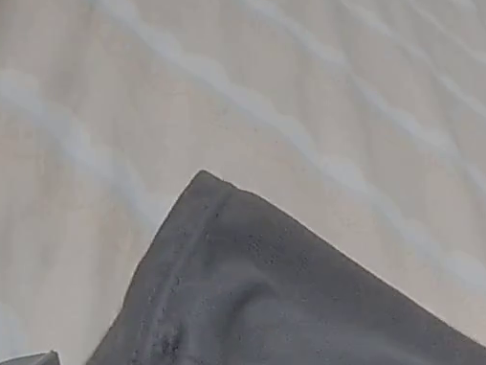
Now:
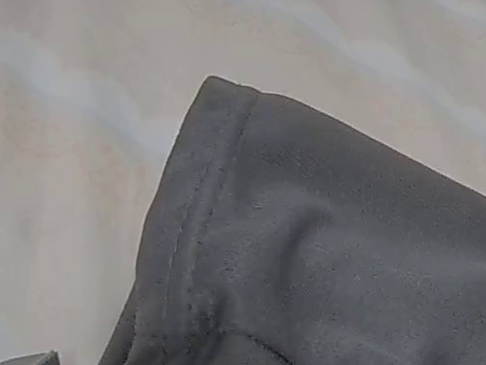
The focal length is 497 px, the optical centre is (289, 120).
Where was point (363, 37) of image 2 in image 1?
[332, 152]
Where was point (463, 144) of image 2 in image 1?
[400, 251]
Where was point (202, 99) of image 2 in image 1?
[192, 186]
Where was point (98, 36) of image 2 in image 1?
[122, 121]
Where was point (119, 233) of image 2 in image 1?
[114, 273]
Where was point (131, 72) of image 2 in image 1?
[143, 153]
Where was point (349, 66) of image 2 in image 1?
[316, 175]
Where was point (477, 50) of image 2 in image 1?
[431, 174]
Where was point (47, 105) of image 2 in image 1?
[76, 168]
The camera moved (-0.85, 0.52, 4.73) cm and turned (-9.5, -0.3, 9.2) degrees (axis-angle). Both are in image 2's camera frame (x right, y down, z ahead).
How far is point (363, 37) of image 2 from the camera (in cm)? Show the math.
Match in image 1: (332, 152)
Lens distortion: small
Without the rotation = (332, 152) rotated by (9.5, 0.3, -9.2) degrees = (333, 62)
Parallax in x = 333 − 363 = -30 px
Pixels from centre = 333 − 289 = 44 px
Depth = (focal length × move right − pixels from centre × move ahead) ÷ parallax = (497 × (-0.85) − 44 × 4.73) ÷ (-30) = (-422.45 − 208.12) ÷ (-30) = -630.57 ÷ (-30) = 21.0 cm
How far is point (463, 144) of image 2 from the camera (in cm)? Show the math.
Match in image 1: (400, 251)
Lens distortion: too large to triangulate
Depth ≈ 19.4 cm
